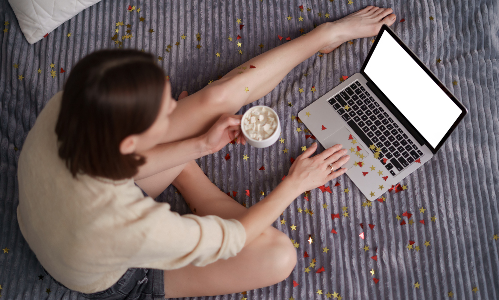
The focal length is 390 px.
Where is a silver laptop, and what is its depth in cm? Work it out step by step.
Position in the image: (385, 116)
Edge pixels: (346, 173), (421, 62)
Span in pixels = √((421 - 346)² + (173 - 62)²) = 134 px
Real span ≈ 35.8 cm
Distance = focal length × real span / span in pixels = 390 × 35.8 / 134 = 104.2 cm
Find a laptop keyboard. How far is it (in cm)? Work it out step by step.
Position in the image: (375, 128)
Edge pixels: (341, 91), (409, 164)
Span in pixels = √((409 - 341)² + (164 - 91)²) = 100 px
Real span ≈ 27.2 cm
Distance = focal length × real span / span in pixels = 390 × 27.2 / 100 = 106.1 cm
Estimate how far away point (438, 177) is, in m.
1.041
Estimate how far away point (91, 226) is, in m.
0.692
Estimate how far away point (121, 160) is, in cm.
69.5
